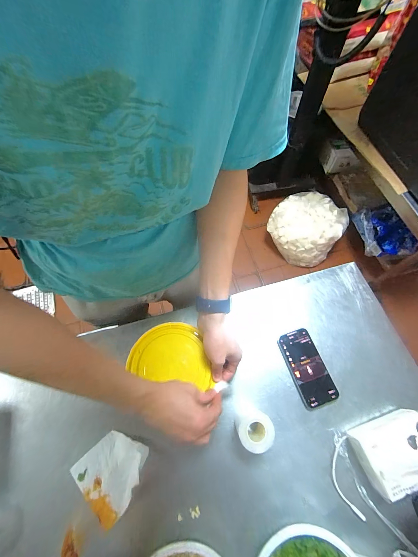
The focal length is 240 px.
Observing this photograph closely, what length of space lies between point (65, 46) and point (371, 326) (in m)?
0.638

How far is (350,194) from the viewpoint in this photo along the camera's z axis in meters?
1.455

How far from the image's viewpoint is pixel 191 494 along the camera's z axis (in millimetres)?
429

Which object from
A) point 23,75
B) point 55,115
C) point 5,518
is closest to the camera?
point 23,75

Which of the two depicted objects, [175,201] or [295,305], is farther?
[295,305]

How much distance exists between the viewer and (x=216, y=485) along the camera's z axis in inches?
17.01

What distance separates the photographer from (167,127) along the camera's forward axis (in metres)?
0.216

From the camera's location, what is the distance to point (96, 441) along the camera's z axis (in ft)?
1.517

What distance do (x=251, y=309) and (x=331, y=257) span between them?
1.148 m

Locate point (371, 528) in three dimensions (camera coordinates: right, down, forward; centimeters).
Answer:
(26.3, 40.4, 39.8)

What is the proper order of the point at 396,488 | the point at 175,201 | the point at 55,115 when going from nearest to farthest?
the point at 55,115
the point at 175,201
the point at 396,488

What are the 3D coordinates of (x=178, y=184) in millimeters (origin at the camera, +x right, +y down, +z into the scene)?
(-35, -105, 268)

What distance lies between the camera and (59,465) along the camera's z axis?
45.4 cm

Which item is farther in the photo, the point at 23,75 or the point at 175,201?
the point at 175,201

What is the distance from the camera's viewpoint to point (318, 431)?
1.504 ft

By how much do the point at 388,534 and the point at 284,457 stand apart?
17.7cm

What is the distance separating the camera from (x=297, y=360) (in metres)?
0.496

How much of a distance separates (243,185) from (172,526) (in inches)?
22.26

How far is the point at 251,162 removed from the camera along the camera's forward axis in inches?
13.26

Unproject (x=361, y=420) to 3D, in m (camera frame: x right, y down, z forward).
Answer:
(0.289, 0.268, 0.462)

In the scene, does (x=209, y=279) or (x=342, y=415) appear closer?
(x=209, y=279)

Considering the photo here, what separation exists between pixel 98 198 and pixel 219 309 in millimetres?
247

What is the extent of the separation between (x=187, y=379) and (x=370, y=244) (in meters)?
1.324
